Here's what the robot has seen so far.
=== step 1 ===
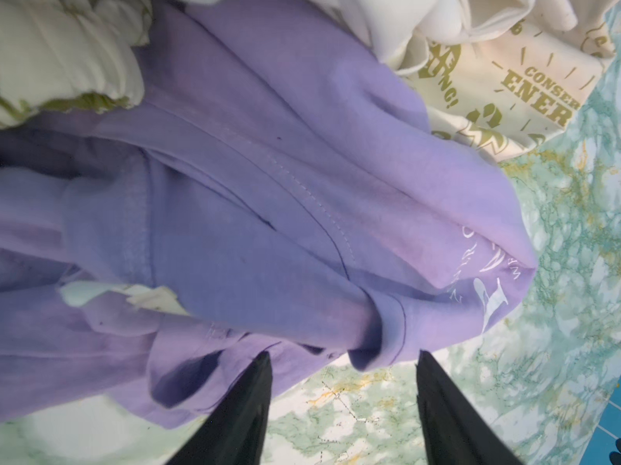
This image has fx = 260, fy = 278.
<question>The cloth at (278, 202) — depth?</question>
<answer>10.1 cm</answer>
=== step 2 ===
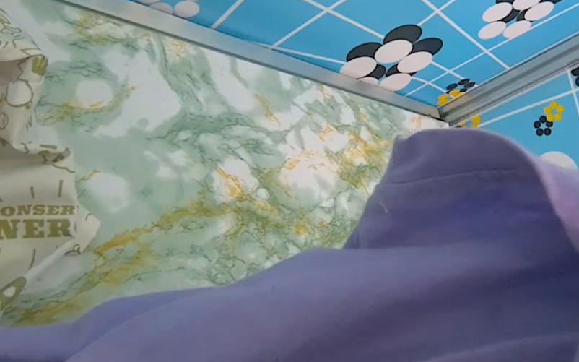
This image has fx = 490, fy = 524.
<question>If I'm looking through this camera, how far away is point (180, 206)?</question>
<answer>43.0 cm</answer>
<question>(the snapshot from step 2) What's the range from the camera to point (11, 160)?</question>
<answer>30.3 cm</answer>
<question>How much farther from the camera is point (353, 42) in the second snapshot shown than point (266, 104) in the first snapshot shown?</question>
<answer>51.8 cm</answer>
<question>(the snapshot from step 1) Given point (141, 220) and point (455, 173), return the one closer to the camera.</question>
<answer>point (141, 220)</answer>
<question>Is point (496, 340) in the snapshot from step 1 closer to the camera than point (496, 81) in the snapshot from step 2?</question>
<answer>yes</answer>
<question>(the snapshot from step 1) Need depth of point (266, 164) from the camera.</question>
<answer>10.0 cm</answer>
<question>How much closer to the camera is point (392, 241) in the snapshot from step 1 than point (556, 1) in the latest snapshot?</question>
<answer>47.2 cm</answer>
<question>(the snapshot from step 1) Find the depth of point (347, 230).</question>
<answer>11.0 cm</answer>
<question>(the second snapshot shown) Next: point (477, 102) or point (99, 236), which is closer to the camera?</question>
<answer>point (99, 236)</answer>
